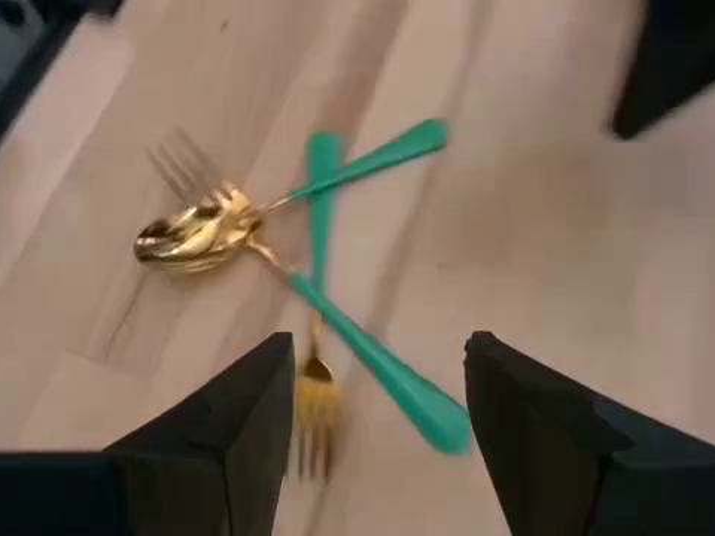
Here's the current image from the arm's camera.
Suppose the thin teal handle at pixel column 438, row 416 gets carried past the broader teal handle at pixel column 325, row 154 to its far side. Would it go right or left across the image?
Left.
Trimming the image from the bottom edge upward, which of the broader teal handle at pixel column 325, row 154 or the thin teal handle at pixel column 438, row 416 stays visible longer?
The broader teal handle.
